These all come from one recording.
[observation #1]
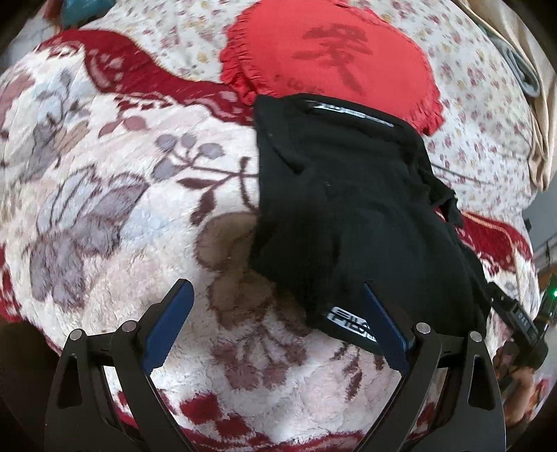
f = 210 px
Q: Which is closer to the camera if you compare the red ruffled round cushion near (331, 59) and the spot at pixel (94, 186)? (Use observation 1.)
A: The spot at pixel (94, 186)
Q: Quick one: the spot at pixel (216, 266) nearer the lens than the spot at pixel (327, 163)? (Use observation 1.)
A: Yep
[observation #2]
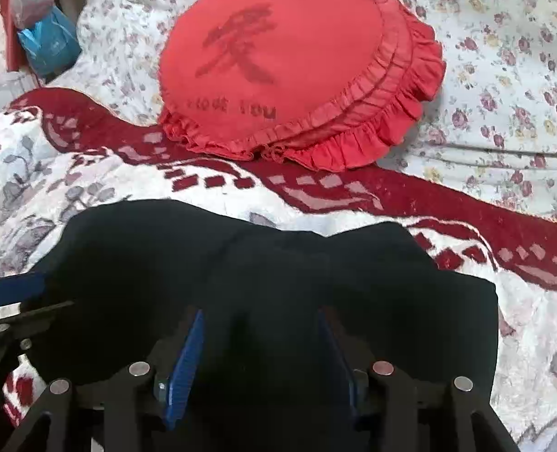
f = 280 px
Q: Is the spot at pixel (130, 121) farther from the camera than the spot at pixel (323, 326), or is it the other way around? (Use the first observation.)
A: The spot at pixel (130, 121)
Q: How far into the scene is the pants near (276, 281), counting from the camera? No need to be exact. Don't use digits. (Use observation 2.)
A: Six inches
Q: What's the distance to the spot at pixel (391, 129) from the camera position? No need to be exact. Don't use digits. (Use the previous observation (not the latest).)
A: Eleven inches
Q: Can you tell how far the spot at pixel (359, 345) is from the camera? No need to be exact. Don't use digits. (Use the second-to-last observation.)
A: Six inches
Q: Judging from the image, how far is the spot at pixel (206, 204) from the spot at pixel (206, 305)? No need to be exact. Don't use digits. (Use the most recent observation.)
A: Five inches
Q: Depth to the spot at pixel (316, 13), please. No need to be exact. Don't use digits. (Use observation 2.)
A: Eleven inches
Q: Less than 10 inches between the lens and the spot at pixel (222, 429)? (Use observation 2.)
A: Yep
